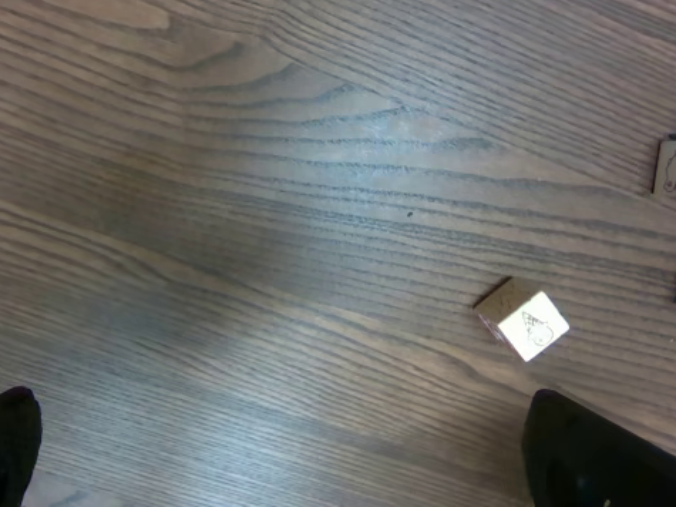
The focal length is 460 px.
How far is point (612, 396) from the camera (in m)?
0.294
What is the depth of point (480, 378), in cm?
28.7
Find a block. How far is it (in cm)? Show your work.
Pixel: (521, 316)
Edge pixels: (498, 337), (547, 296)
Apparent size = √((547 − 498)² + (337 − 296)²) = 64 px
Actual size ≈ 3.4 cm
Depth = focal length × actual size ÷ apparent size = 460 × 3.4 ÷ 64 = 24.4 cm
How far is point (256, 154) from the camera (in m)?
0.254
